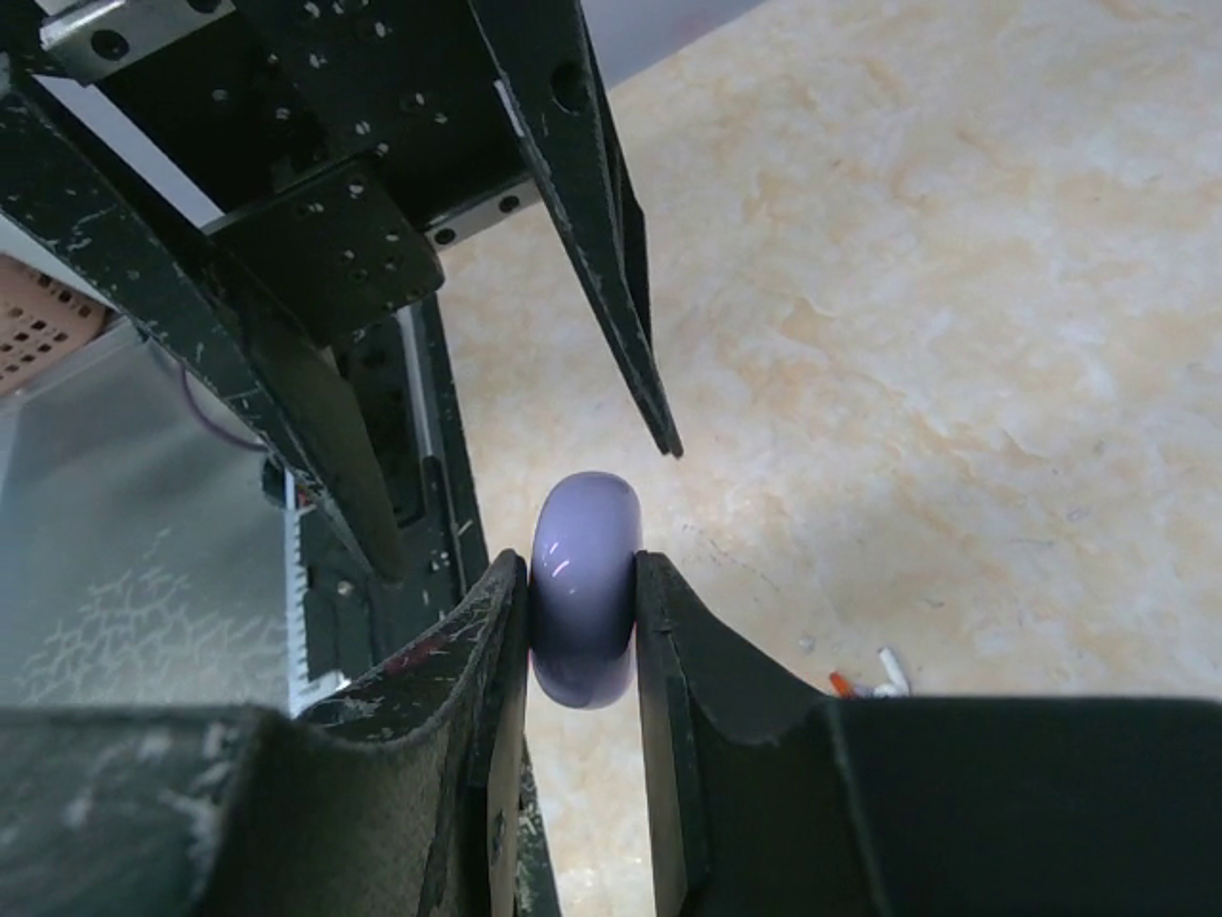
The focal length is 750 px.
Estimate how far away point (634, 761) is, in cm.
39.1
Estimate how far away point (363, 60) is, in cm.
15.1
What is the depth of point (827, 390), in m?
0.443
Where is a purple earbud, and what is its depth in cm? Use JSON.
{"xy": [587, 533], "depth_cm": 13.9}
